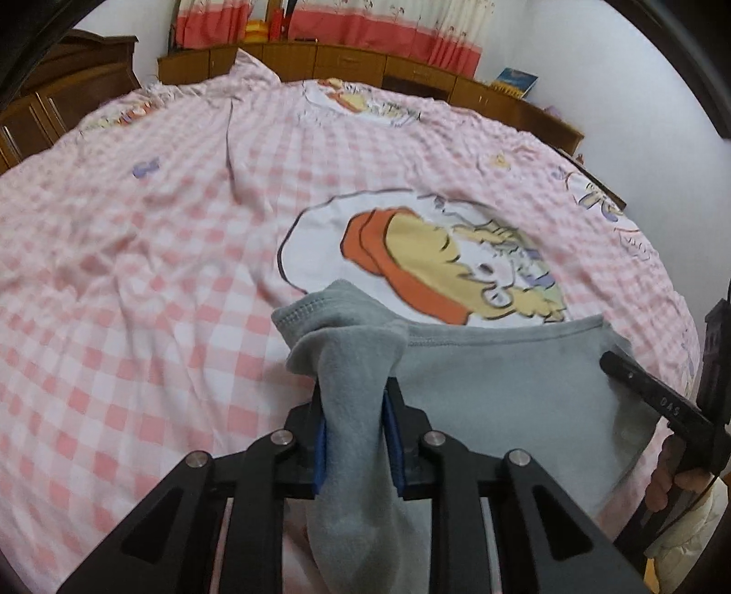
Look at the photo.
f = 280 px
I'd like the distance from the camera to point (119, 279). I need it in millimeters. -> Roughly 176 mm
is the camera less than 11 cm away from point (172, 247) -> No
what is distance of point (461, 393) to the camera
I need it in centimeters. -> Roughly 14.8 cm
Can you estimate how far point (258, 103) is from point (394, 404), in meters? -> Roughly 0.717 m
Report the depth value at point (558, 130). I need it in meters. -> Roughly 1.397 m
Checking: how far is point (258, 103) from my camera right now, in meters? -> Roughly 0.506 m
